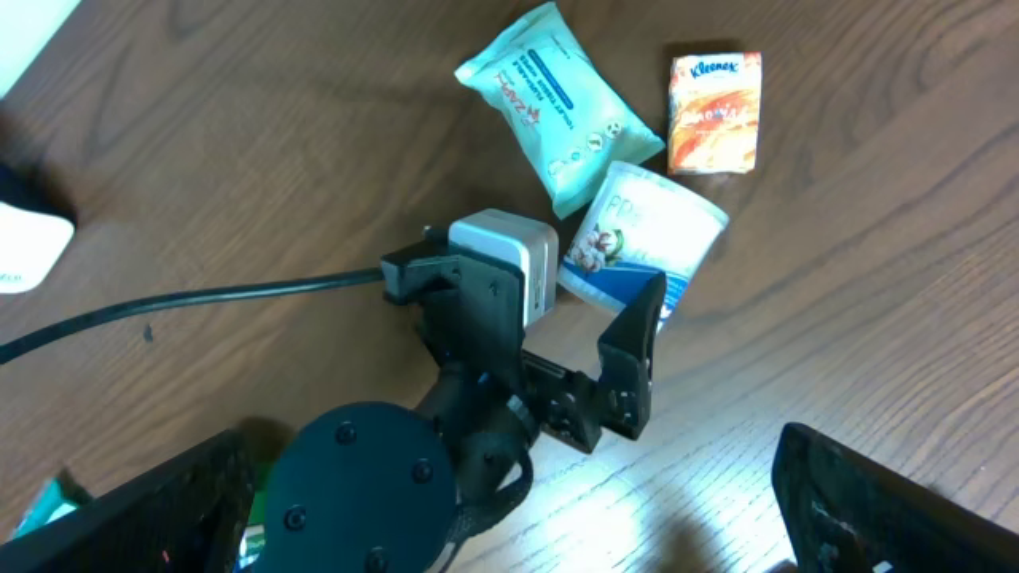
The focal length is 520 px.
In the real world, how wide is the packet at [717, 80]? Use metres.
About 0.052 metres, judging by the image.
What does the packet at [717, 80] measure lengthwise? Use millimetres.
I make the packet at [717, 80] about 74 millimetres.
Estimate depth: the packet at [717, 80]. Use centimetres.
It's about 32.3 centimetres away.
